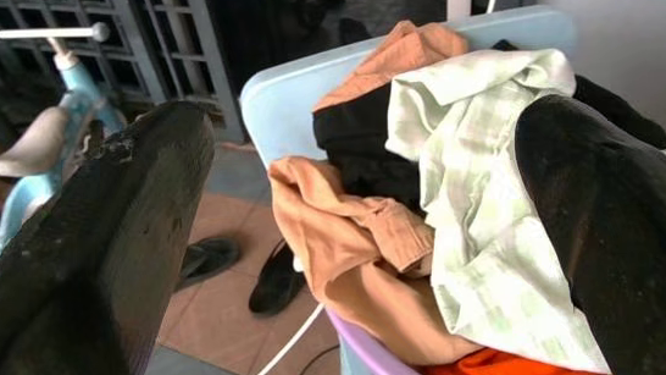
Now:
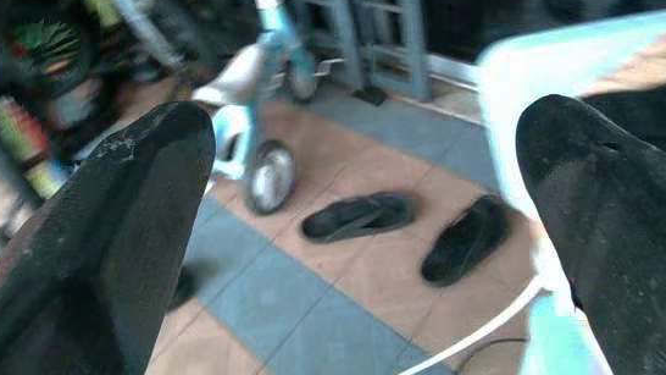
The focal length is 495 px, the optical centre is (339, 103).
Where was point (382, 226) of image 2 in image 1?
[208, 271]
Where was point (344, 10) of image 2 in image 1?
[149, 64]
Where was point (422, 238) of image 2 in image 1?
[249, 274]
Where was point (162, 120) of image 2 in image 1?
on the gripper
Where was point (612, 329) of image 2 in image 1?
on the gripper
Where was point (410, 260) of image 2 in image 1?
[240, 298]
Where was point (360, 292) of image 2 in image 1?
[192, 343]
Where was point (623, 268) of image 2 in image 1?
on the gripper
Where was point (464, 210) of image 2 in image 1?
hidden
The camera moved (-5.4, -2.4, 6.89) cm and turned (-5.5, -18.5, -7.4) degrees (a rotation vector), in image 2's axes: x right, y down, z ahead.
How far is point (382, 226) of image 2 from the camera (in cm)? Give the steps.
In image 1: (208, 271)
Lens distortion: small
Without the rotation = (208, 271) rotated by (5.5, 18.5, 7.4) degrees = (356, 207)
Disparity in x = 356 − 382 = -26 px
Pixels from centre = 356 − 339 = 17 px
Depth = (focal length × move right − pixels from centre × move ahead) / disparity = (495 × (-5.4) − 17 × 6.89) / (-26) = (-2673 − 117.13) / (-26) = -2790.13 / (-26) = 107.3 cm
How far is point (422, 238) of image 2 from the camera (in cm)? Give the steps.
In image 1: (249, 274)
Lens distortion: small
Without the rotation = (249, 274) rotated by (5.5, 18.5, 7.4) degrees = (393, 218)
Disparity in x = 393 − 422 = -29 px
Pixels from centre = 393 − 339 = 54 px
Depth = (focal length × move right − pixels from centre × move ahead) / disparity = (495 × (-5.4) − 54 × 6.89) / (-29) = (-2673 − 372.06) / (-29) = -3045.06 / (-29) = 105.0 cm
